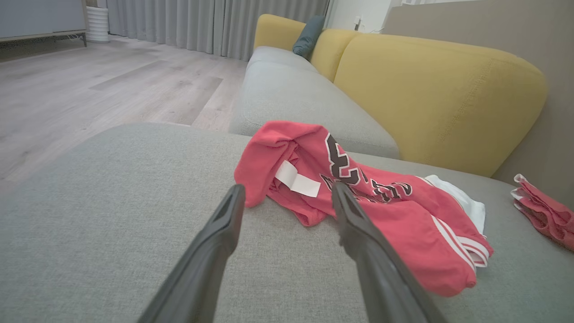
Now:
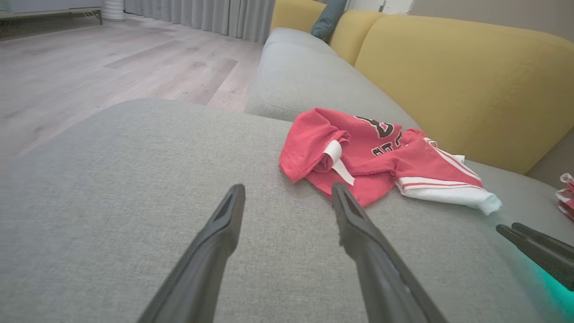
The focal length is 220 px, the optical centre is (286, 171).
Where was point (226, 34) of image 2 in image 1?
[211, 53]
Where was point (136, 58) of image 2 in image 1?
[122, 79]
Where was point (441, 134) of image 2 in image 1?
[412, 143]
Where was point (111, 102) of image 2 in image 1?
[97, 123]
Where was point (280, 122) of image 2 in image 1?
hidden
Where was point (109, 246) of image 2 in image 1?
[108, 257]
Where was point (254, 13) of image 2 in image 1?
[237, 33]
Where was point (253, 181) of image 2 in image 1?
hidden
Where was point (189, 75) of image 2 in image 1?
[175, 94]
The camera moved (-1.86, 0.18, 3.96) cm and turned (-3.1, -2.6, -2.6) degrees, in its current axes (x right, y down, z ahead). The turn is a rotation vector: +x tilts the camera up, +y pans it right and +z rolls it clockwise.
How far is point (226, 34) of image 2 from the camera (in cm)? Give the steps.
In image 1: (211, 53)
Lens distortion: small
Corrected for the turn = (211, 53) rotated by (3.1, 2.6, 2.6) degrees = (226, 36)
Disparity in y = 36 - 34 = 2 px, too small to triangulate
Estimated depth ≈ 328.1 cm
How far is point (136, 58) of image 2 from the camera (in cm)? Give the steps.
In image 1: (122, 79)
Lens distortion: small
Corrected for the turn = (122, 79) rotated by (3.1, 2.6, 2.6) degrees = (138, 61)
Disparity in y = 61 - 58 = 3 px, too small to triangulate
Estimated depth ≈ 161.0 cm
